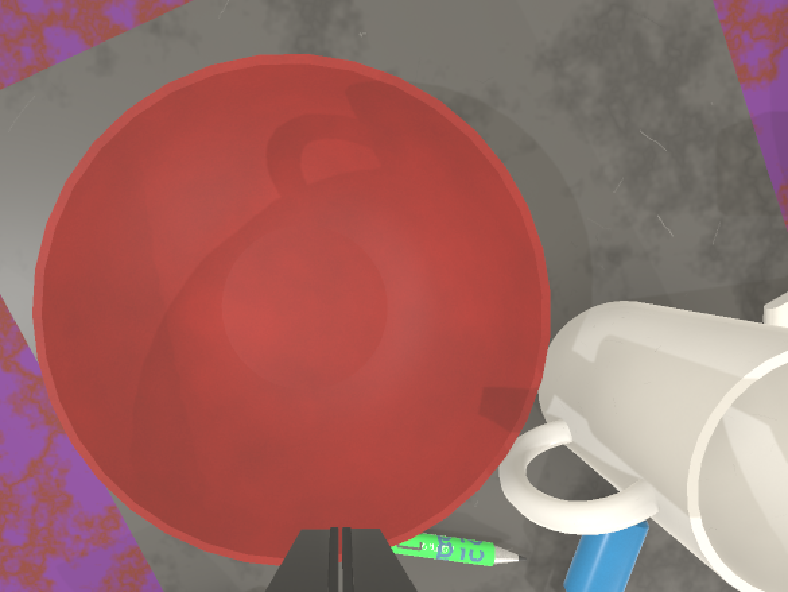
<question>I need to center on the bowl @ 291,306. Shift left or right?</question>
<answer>left</answer>
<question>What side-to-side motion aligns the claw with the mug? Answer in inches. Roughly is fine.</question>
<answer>4 inches to the right</answer>
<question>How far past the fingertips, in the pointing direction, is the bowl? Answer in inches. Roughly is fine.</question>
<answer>5 inches</answer>
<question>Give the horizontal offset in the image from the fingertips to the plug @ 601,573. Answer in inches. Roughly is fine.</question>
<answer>5 inches to the right</answer>
